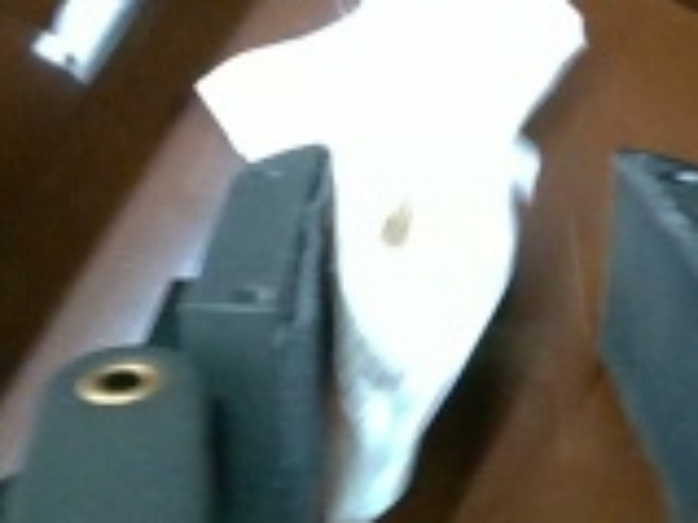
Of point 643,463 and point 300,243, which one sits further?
point 643,463

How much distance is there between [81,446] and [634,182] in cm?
5.5

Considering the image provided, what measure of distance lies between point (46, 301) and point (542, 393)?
0.206 ft

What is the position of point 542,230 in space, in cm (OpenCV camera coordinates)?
(2.4, -0.4, 11.9)

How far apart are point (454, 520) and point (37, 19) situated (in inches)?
2.96

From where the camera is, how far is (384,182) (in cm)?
9.2

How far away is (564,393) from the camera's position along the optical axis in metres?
0.116

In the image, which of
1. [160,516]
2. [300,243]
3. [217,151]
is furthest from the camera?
[217,151]

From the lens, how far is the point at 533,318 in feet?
0.386

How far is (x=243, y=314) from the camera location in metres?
0.070

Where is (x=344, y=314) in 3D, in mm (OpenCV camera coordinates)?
(0, 5, 89)

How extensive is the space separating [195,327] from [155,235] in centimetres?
5.4

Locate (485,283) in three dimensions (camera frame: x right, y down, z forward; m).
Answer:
(0.013, 0.002, 0.091)

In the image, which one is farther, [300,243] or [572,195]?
[572,195]

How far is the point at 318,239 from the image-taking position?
83 millimetres

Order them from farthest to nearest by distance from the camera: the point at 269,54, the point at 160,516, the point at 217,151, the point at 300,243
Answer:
the point at 217,151, the point at 269,54, the point at 300,243, the point at 160,516

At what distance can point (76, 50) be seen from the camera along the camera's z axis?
117 millimetres

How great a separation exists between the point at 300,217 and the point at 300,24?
0.052 metres

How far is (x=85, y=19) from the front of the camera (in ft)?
0.377

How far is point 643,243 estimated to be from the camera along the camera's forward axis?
0.283 ft

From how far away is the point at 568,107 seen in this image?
0.121 metres

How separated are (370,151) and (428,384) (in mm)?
23
